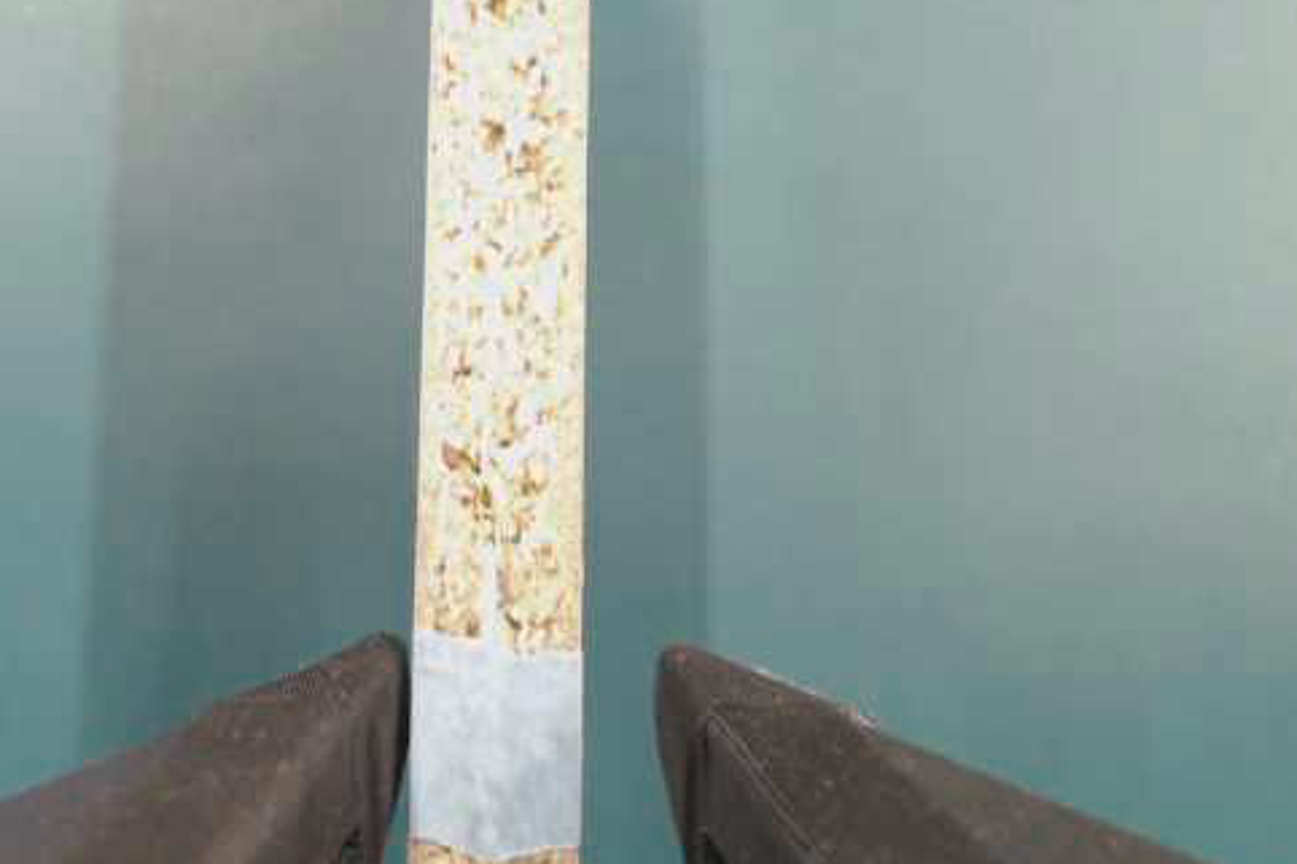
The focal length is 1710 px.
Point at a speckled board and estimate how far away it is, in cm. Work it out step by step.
Pixel: (499, 590)
Endpoints: (415, 588), (582, 591)
Size in the image = √((582 - 415)² + (591 - 588)²) = 167 px
Actual size ≈ 1.5 cm
Depth = focal length × actual size / size in the image = 1710 × 1.5 / 167 = 15.4 cm
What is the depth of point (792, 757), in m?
0.11
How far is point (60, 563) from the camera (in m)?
0.20
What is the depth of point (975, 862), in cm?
8.7
